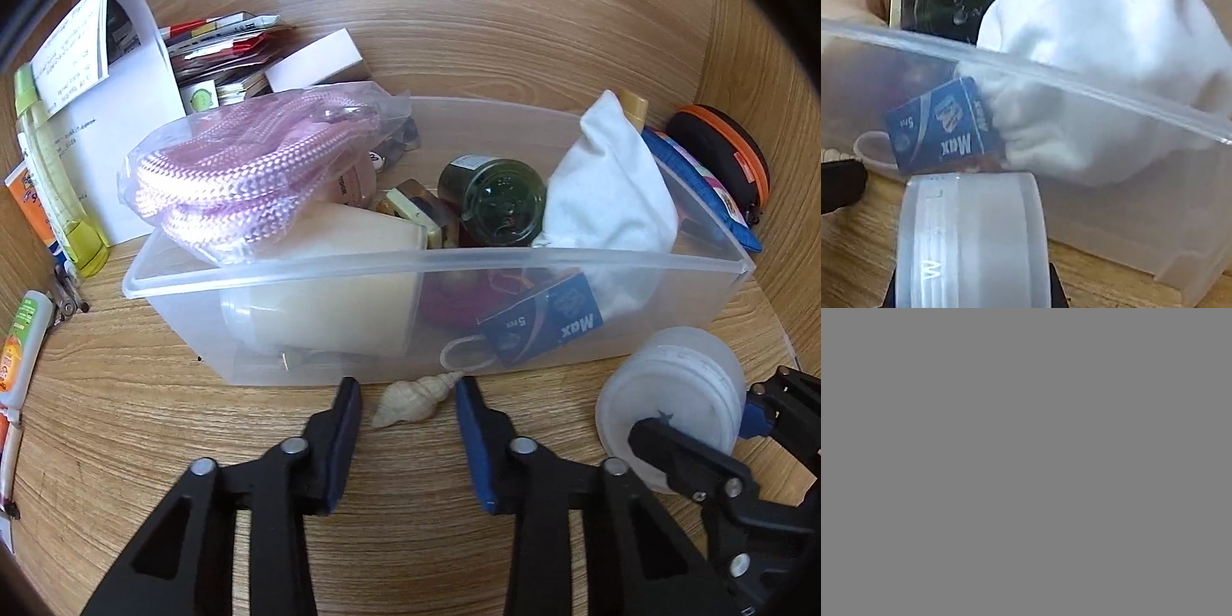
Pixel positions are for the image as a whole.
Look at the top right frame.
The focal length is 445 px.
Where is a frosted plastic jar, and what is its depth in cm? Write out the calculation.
Pixel: (975, 295)
Edge pixels: (895, 296), (1051, 293)
Apparent span = √((1051 − 895)² + (296 − 293)²) = 156 px
Physical span ≈ 3.2 cm
Distance from the camera = focal length × physical span / apparent span = 445 × 3.2 / 156 = 9.1 cm
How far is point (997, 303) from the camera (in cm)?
8.6
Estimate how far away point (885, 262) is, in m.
0.16
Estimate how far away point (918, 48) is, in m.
0.12
